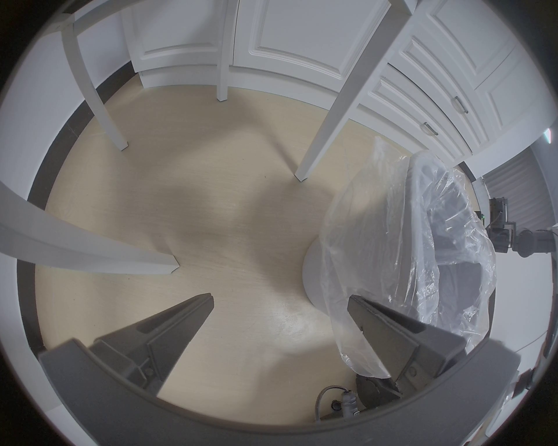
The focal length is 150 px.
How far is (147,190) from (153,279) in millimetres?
188

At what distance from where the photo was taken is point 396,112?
39.9 centimetres

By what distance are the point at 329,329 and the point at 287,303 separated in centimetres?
11.0

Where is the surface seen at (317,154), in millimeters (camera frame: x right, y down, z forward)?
(71, -127, 258)

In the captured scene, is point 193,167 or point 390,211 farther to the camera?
point 193,167

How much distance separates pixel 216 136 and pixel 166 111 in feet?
0.744

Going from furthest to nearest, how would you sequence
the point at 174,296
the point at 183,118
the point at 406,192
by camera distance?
the point at 183,118
the point at 174,296
the point at 406,192

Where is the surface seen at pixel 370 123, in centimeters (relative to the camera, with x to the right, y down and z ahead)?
(37.8, -41.2, 49.4)

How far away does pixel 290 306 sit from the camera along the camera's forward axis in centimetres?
26.1

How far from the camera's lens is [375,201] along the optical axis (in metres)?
0.091

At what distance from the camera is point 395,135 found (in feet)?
1.672

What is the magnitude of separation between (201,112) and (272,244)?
0.429 metres

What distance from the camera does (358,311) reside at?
0.077m

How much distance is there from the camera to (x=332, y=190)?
14.33 inches

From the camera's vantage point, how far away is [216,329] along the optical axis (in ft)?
0.721

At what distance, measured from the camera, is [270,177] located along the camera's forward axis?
33.3 cm

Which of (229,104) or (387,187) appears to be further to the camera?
(229,104)

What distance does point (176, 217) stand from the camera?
0.859 ft

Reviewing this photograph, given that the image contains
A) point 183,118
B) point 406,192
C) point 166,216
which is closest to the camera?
point 406,192

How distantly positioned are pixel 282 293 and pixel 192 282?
167 mm

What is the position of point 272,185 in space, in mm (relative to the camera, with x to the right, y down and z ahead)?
(-14, -82, 328)

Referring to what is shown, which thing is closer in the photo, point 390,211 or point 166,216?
point 390,211

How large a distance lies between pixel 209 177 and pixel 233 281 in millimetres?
220
